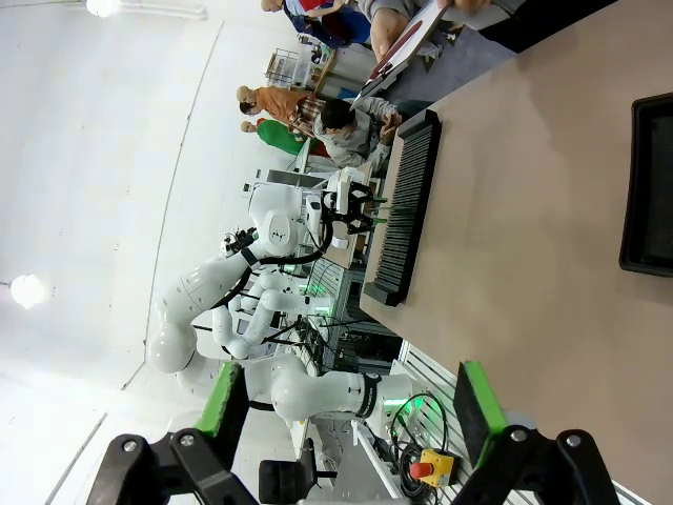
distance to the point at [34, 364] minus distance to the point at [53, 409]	69.3 centimeters
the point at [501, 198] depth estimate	59.2 centimeters
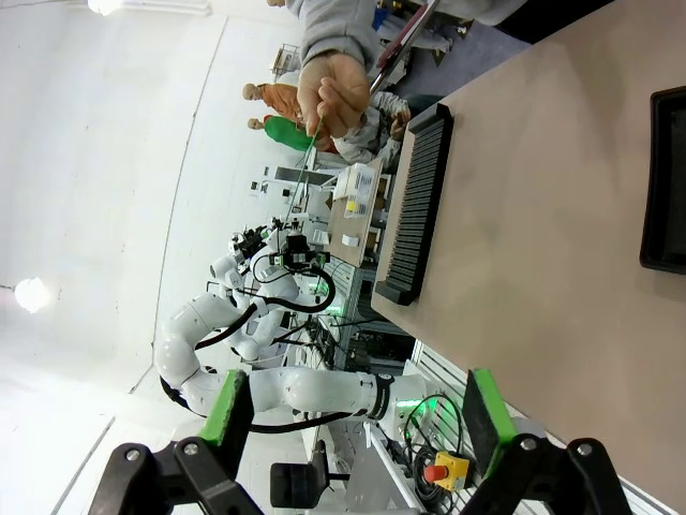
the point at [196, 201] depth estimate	484.6 centimeters
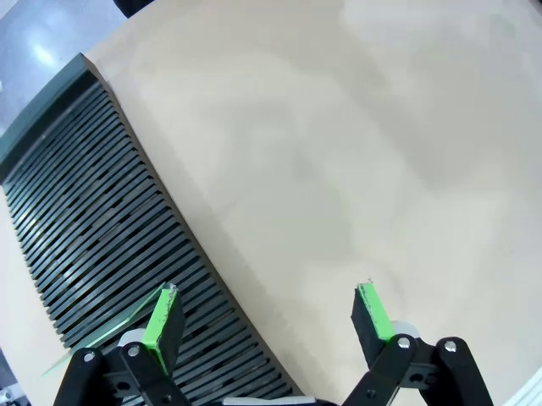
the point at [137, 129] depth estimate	27.3 centimeters
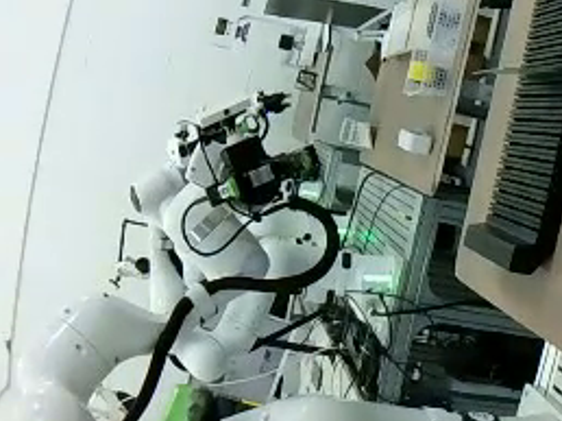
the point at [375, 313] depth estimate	209.5 centimeters
